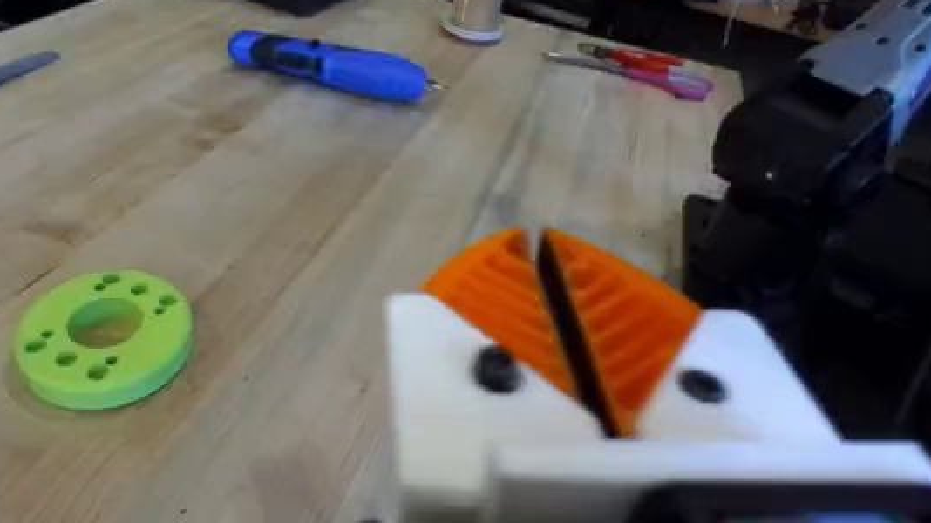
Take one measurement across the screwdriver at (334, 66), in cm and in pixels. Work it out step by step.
Actual size ≈ 22.6 cm
Opposite edges: (228, 45), (442, 88)
Apparent size = √((442 − 228)² + (88 − 45)²) = 218 px
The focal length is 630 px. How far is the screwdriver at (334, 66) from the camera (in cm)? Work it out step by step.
Distance = focal length × actual size / apparent size = 630 × 22.6 / 218 = 65.3 cm
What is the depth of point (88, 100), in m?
0.574
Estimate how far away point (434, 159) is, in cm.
56.2
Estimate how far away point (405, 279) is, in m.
0.428
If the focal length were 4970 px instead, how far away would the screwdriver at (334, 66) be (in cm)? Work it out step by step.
Distance = focal length × actual size / apparent size = 4970 × 22.6 / 218 = 515.2 cm
